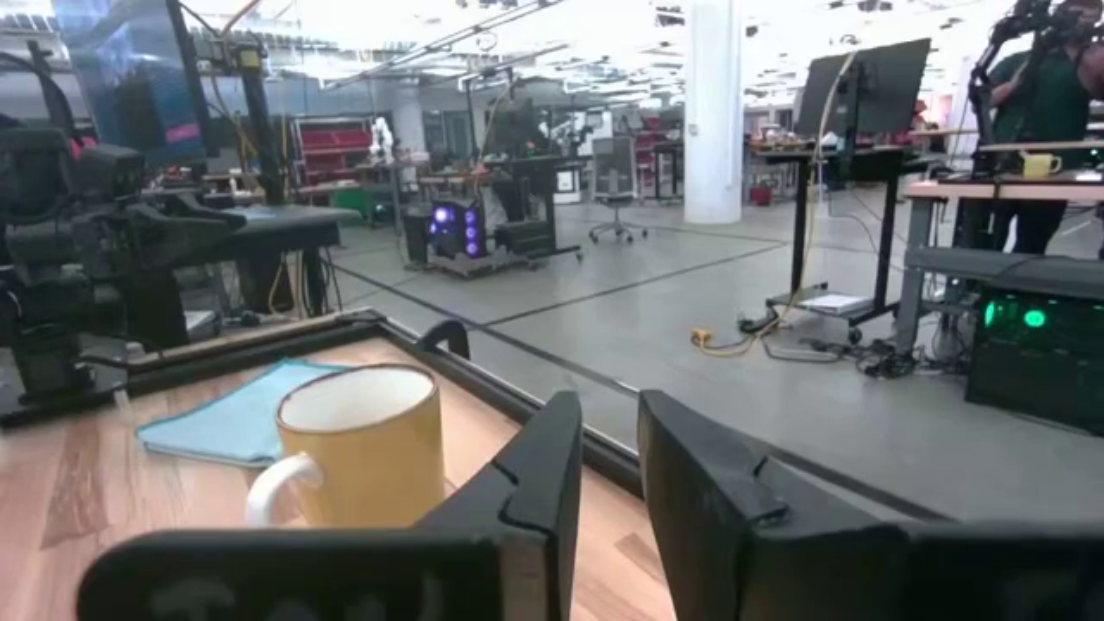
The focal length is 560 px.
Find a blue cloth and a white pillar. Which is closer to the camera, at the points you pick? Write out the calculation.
Blue cloth: at (225, 432), depth: about 53.6 cm
White pillar: at (715, 87), depth: about 500.1 cm
Compare the depths: 53.6 < 500.1
Closer: blue cloth
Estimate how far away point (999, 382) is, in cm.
218.1
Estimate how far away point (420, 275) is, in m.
4.873
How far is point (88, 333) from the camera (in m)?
0.648
